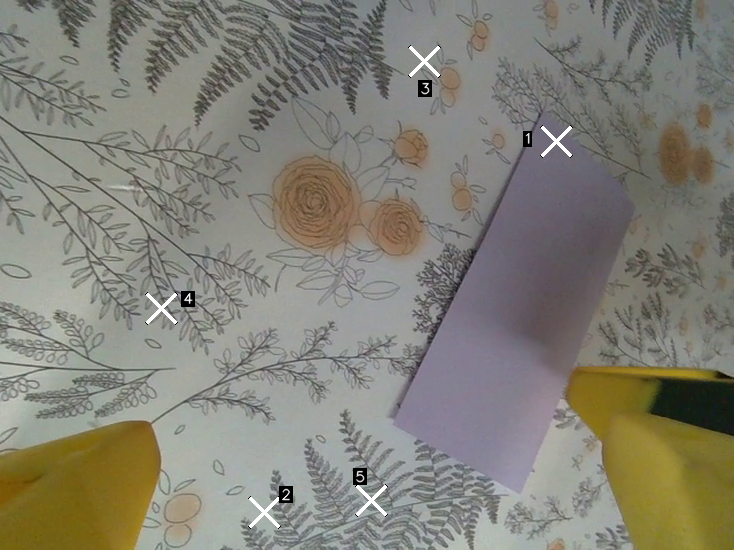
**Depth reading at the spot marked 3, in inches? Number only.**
8.6

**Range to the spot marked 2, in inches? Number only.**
7.1

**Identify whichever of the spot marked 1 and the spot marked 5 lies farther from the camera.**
spot marked 1

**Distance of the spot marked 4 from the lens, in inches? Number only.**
6.4

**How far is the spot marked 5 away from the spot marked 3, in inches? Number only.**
8.3

